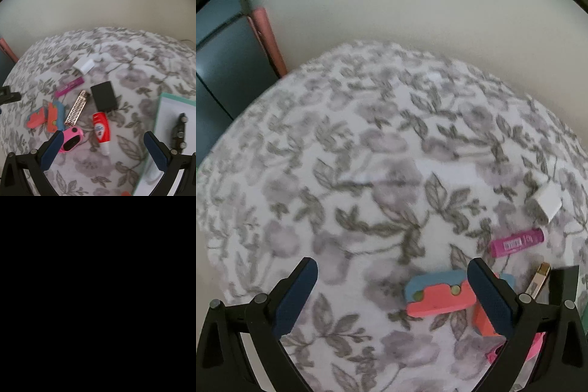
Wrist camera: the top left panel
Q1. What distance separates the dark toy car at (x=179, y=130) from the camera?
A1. The depth is 118 mm.

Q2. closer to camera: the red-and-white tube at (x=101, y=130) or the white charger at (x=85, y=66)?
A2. The red-and-white tube is closest.

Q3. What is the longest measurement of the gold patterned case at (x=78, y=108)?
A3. It comes to about 80 mm.

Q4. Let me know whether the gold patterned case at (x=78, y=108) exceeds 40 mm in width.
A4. nope

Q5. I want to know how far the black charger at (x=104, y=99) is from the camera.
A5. The black charger at (x=104, y=99) sits about 171 mm away.

